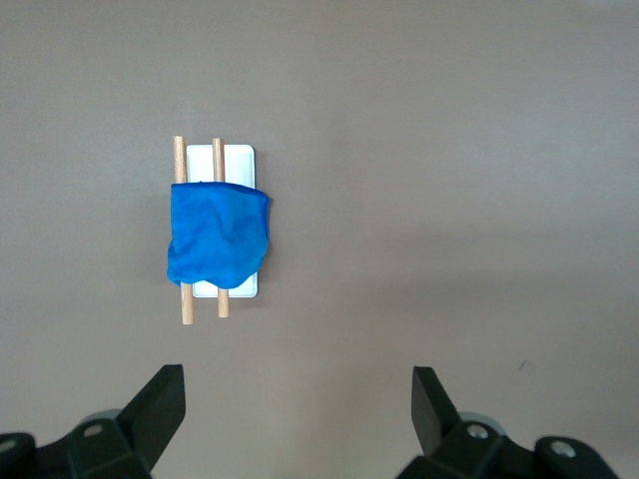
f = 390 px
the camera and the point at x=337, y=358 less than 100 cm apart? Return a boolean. true
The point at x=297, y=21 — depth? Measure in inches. approximately 22.9 in
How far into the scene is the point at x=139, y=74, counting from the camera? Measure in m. approximately 0.590 m
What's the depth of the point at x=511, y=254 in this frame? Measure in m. approximately 0.631 m
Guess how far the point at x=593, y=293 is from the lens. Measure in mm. approximately 641 mm
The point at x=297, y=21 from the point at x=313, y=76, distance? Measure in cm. approximately 8.4 cm
